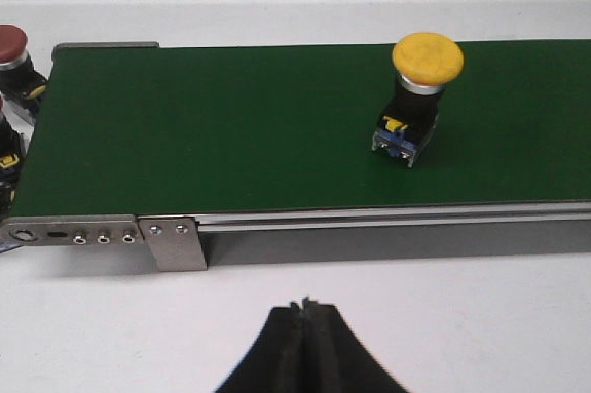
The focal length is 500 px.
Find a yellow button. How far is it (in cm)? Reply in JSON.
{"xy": [428, 59], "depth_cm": 27.7}
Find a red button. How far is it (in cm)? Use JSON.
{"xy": [1, 43], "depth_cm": 37.1}
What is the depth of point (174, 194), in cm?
31.2
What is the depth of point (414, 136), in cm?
30.7
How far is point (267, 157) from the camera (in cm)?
32.9
